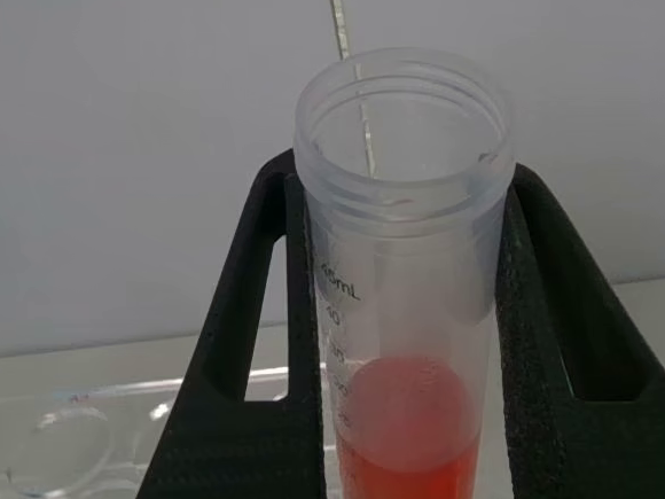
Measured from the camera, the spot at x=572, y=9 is 26.6 centimeters away.
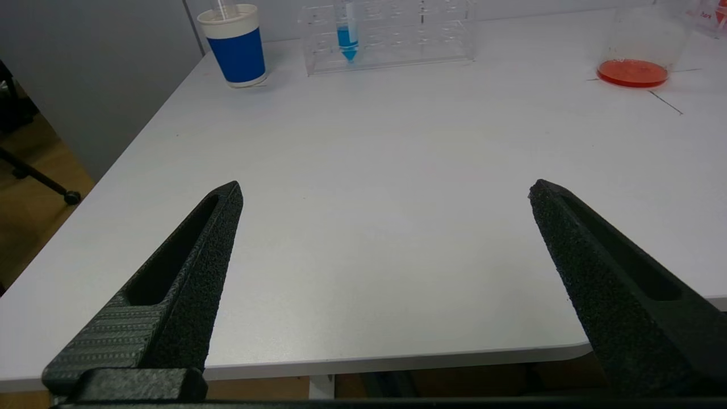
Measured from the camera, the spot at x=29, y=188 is 179.2 centimeters away.
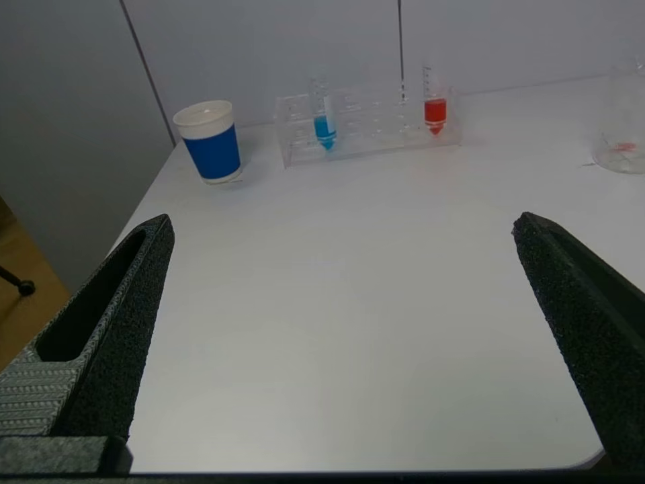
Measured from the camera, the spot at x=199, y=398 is 33.1 centimeters away.
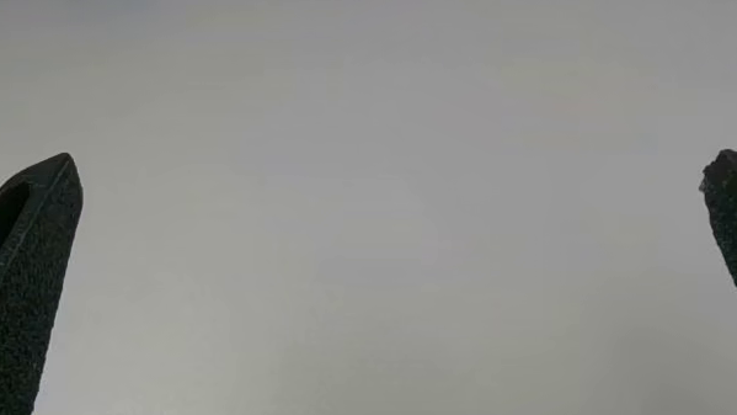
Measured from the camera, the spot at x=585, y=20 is 41.1 centimeters away.
